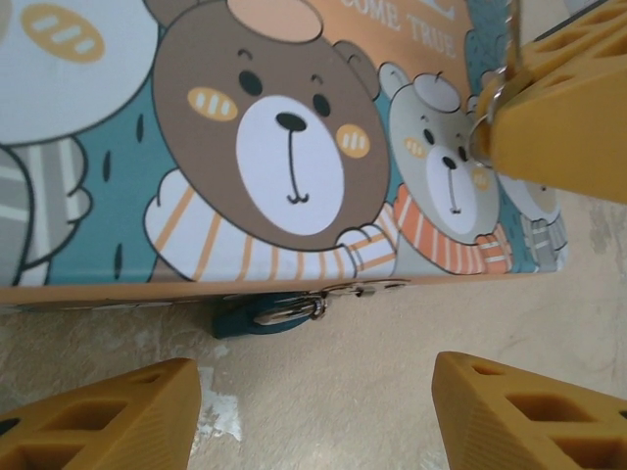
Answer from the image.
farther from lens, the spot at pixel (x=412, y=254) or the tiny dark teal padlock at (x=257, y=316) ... the tiny dark teal padlock at (x=257, y=316)
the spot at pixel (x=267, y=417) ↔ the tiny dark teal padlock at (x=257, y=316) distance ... 0.04 meters
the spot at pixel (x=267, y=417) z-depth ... 0.13 meters
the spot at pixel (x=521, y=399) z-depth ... 0.07 meters
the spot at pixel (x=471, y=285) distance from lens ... 0.22 meters
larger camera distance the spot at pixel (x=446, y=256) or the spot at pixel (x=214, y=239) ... the spot at pixel (x=446, y=256)
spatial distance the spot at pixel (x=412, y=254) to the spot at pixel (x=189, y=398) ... 0.06 meters
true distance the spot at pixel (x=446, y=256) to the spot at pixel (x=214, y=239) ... 0.06 meters
